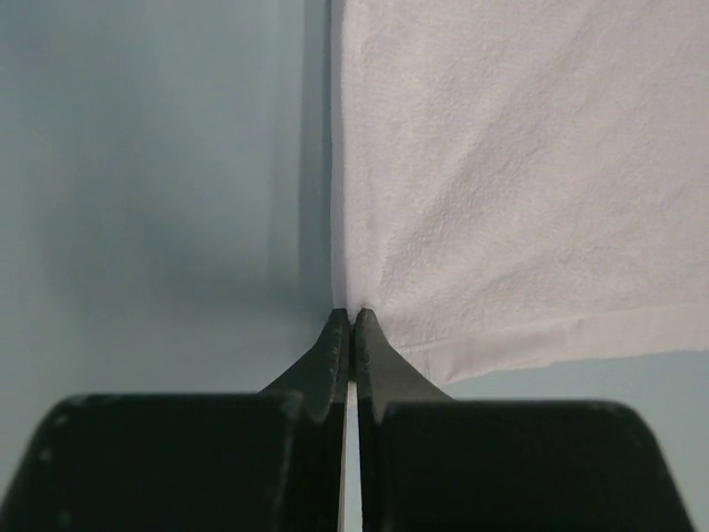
In this photo, of the point at (175, 157) and the point at (300, 316), the one closer to the camera is the point at (175, 157).
In this photo, of the cloth at (521, 166) and the point at (197, 188), the one closer to the camera is the point at (197, 188).
In this photo, of the point at (382, 253) and the point at (659, 228), the one closer to the camera is the point at (382, 253).
From the point at (197, 188) to the cloth at (521, 166) it is 4 inches.
